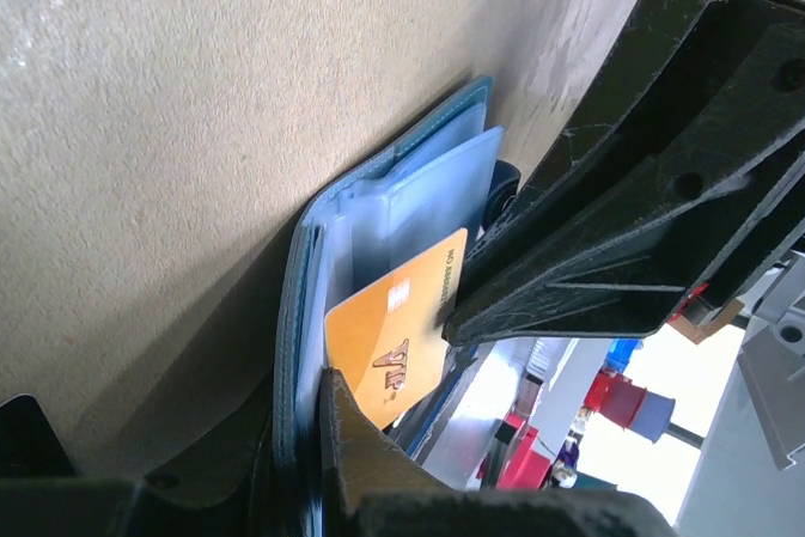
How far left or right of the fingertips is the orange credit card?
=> right: 2.3 cm
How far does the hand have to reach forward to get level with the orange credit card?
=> 1.4 cm
